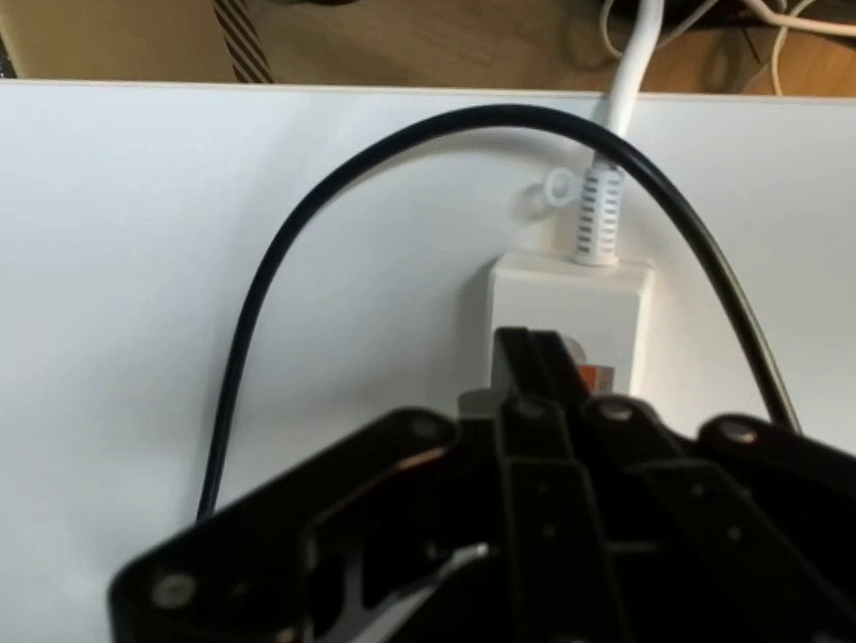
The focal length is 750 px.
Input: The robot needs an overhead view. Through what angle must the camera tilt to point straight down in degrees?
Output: 25
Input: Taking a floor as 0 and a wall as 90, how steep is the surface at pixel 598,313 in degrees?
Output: 12
